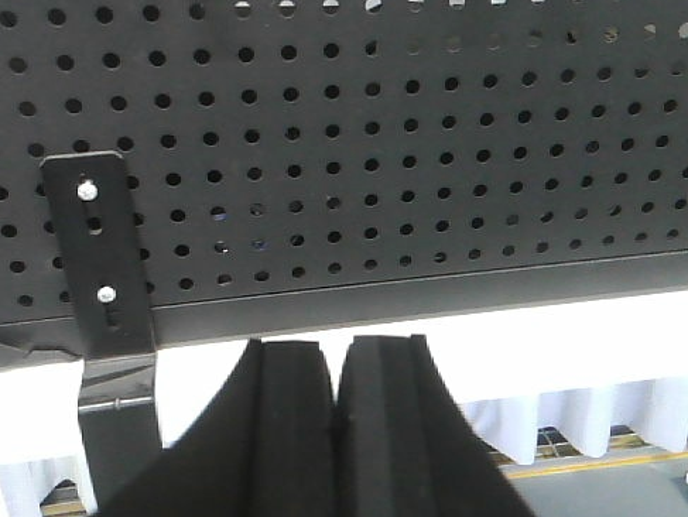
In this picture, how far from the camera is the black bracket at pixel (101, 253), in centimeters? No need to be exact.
28
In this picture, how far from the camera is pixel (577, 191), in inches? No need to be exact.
12
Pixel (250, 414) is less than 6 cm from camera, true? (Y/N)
N
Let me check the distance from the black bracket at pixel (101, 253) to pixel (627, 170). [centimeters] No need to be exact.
23
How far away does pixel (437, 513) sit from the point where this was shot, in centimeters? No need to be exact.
7
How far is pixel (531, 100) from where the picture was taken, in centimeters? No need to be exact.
28
